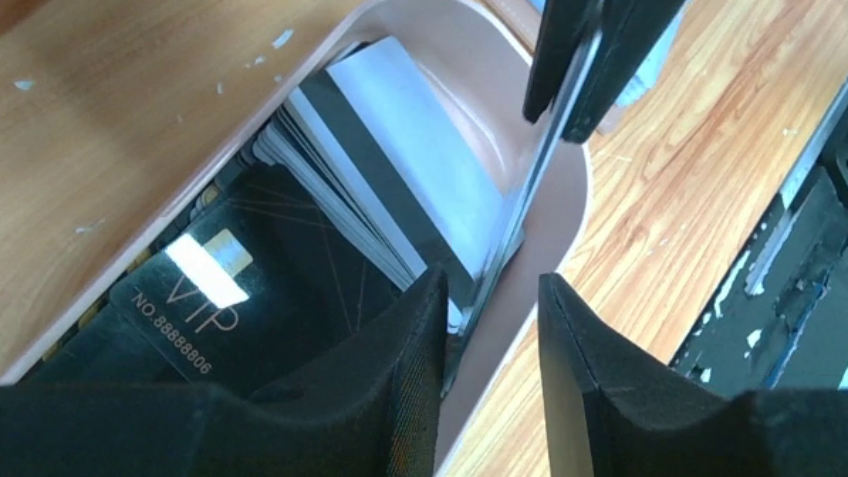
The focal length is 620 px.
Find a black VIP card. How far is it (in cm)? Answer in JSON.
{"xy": [262, 287], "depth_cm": 16.0}
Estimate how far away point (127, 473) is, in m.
0.031
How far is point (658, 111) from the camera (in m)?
0.298
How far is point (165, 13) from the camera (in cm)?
17.9
